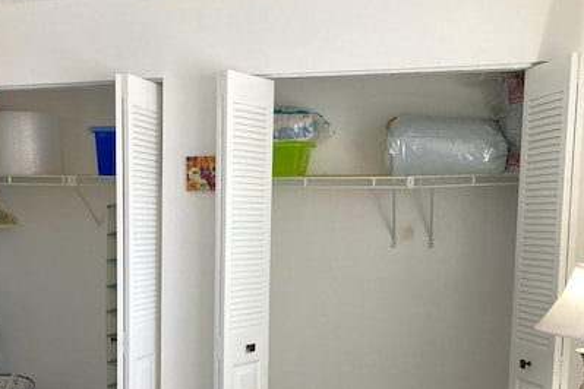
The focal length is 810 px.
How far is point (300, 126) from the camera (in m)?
3.87
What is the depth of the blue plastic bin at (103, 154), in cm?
404.3
